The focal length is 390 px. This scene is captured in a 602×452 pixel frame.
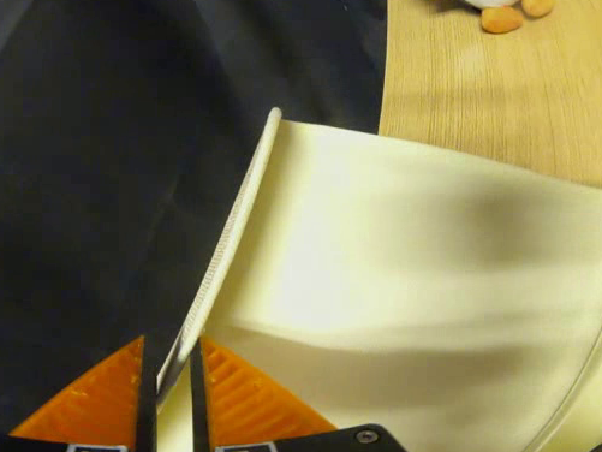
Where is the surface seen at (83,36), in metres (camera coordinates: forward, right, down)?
(0.443, -0.298, -0.316)

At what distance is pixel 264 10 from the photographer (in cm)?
67.3

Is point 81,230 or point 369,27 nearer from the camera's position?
point 81,230

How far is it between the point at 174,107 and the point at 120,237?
0.277m

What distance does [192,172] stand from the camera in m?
0.704

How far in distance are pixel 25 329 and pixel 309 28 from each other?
0.847 meters

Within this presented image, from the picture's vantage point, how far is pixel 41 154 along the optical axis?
439 mm

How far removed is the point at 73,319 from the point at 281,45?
73.0cm

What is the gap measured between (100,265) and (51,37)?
0.412 m

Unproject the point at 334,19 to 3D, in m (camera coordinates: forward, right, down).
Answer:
(0.762, 0.108, -0.504)

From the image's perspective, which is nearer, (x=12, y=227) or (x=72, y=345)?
(x=12, y=227)

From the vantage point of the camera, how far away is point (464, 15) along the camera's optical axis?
0.400 metres

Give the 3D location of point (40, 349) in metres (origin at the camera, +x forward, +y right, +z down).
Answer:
(0.491, -0.382, 0.239)

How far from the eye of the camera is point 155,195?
25.05 inches

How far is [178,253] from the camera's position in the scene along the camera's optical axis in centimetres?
71.4

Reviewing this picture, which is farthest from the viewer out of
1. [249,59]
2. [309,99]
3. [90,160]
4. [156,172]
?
[309,99]

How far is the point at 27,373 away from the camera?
18.69 inches

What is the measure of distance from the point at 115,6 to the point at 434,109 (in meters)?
0.497

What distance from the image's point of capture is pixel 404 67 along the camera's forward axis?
17.53 inches

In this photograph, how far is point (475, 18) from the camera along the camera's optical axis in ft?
1.281

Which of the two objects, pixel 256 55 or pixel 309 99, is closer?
pixel 256 55

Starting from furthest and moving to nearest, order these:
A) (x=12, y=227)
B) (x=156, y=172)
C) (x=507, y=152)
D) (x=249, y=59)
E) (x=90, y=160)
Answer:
(x=249, y=59), (x=156, y=172), (x=90, y=160), (x=12, y=227), (x=507, y=152)

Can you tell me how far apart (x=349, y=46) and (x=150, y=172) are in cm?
58.5
